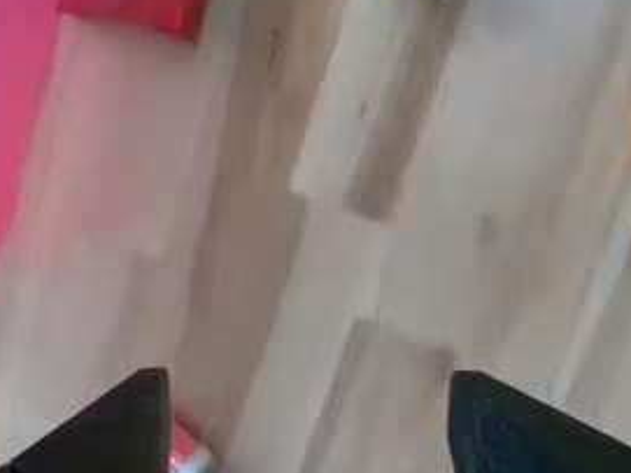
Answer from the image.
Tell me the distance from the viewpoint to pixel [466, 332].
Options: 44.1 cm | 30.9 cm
30.9 cm
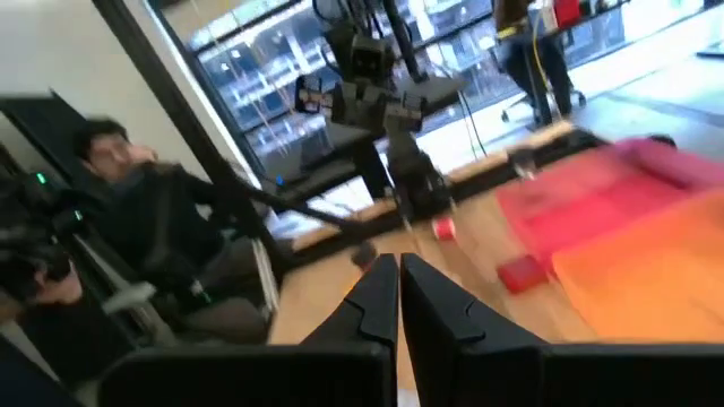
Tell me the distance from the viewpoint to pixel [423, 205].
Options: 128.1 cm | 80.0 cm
80.0 cm
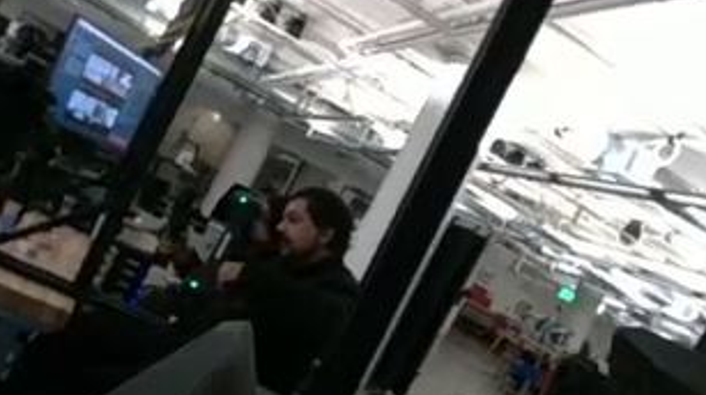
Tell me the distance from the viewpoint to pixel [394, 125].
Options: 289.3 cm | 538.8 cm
538.8 cm
